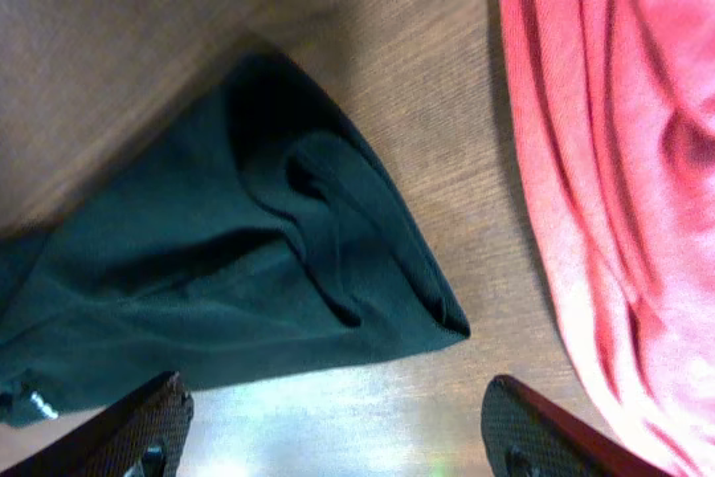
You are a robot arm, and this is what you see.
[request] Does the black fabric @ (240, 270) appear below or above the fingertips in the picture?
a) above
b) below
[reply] a
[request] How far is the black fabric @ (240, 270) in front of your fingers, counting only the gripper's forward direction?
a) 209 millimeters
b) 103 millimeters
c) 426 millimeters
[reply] b
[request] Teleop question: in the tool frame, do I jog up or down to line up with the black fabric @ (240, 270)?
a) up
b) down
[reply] b
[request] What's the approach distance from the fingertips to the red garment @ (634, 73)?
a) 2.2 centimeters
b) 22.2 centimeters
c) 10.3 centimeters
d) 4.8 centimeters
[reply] d
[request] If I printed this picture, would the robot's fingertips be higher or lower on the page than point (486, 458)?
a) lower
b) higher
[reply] b
